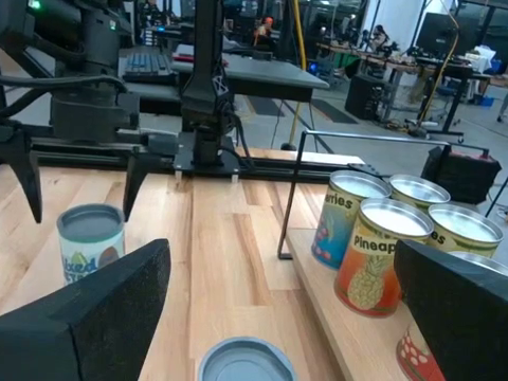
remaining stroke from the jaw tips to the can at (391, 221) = 0.19 meters
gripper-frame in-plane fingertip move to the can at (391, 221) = 0.11 meters to the right, then 0.08 meters down
